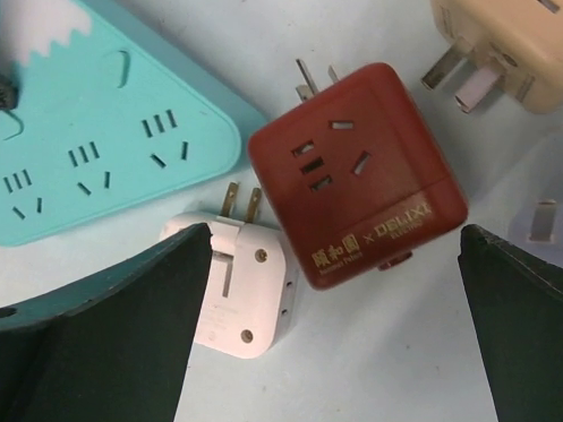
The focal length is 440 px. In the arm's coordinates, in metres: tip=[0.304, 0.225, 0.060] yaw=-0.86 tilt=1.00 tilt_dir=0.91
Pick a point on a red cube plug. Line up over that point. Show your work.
Red cube plug: at (357, 175)
Spot straight below the gripper: (333, 234)
Error right in the image ≈ 0.011 m
Error up in the image ≈ 0.018 m
Image right, in the arm's axes = (cos(yaw), sin(yaw)) = (cos(-0.86), sin(-0.86)) = (0.652, -0.758)
Image up, in the arm's axes = (-sin(yaw), cos(yaw)) = (0.758, 0.652)
Move = error right * image right + error up * image up = 0.011 * (0.652, -0.758) + 0.018 * (0.758, 0.652) = (0.021, 0.003) m
Target = tip + move = (0.304, 0.225) + (0.021, 0.003) = (0.325, 0.228) m
Length of the move = sqrt(0.021^2 + 0.003^2) = 0.021 m
Lined up already (within 0.02 m)? 0.021 >= 0.02, so no
